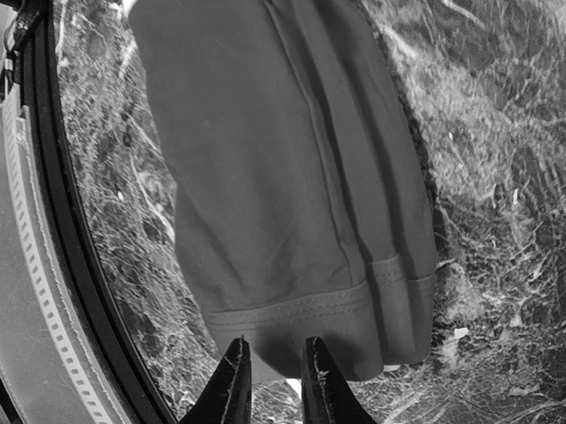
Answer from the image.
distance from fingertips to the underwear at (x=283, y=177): 63 mm
